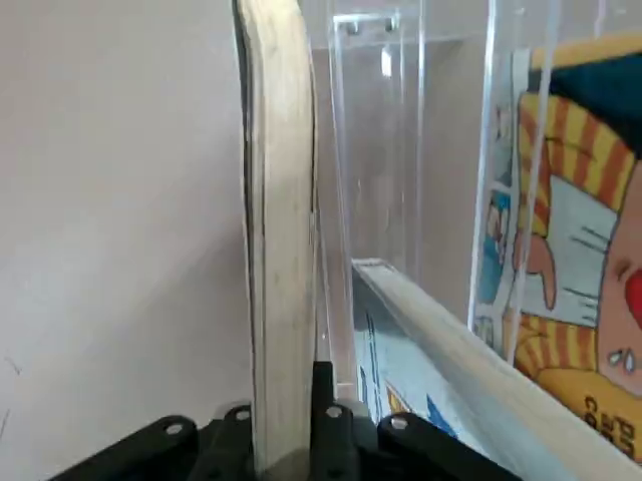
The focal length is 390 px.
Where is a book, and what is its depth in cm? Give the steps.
Location: (280, 261)
Endpoints: (245, 241), (311, 238)
Size in pixels = sqrt((311 - 245)^2 + (241 - 238)^2) = 66 px
Real size ≈ 1.4 cm
Depth = focal length * real size / size in pixels = 390 * 1.4 / 66 = 8.3 cm
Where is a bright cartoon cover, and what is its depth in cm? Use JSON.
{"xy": [572, 241], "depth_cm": 11.9}
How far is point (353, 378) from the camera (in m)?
0.383
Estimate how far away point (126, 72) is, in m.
0.284
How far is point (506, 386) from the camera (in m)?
0.135
